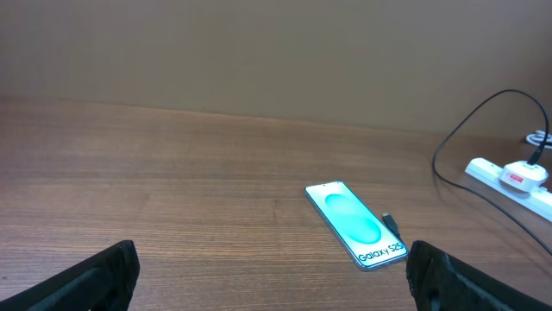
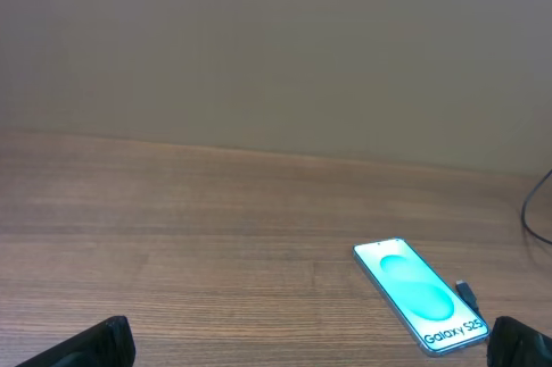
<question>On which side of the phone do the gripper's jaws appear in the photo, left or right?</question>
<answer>left</answer>
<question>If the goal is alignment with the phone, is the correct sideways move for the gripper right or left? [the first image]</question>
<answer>right</answer>
